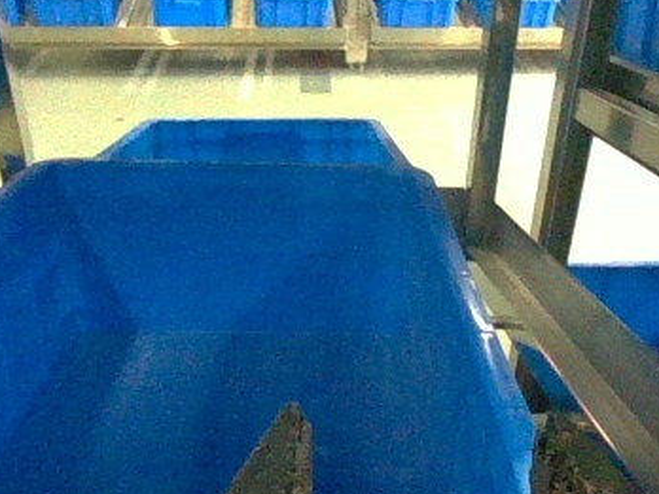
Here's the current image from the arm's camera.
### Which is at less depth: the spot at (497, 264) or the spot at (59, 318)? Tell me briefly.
The spot at (59, 318) is the nearer one.

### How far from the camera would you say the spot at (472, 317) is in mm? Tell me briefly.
Roughly 403 millimeters.

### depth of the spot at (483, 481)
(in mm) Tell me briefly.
The spot at (483, 481) sits about 343 millimeters away.

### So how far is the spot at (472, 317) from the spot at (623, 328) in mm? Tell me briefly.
It comes to 324 millimeters.

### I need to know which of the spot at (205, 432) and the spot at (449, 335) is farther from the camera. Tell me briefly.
The spot at (205, 432) is further.

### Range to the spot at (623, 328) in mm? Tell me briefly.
Estimated at 667 millimeters.

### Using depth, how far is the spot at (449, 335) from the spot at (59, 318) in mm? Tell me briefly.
Best guess: 353 millimeters.

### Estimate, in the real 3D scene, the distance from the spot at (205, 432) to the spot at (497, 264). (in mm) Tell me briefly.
Approximately 554 millimeters.

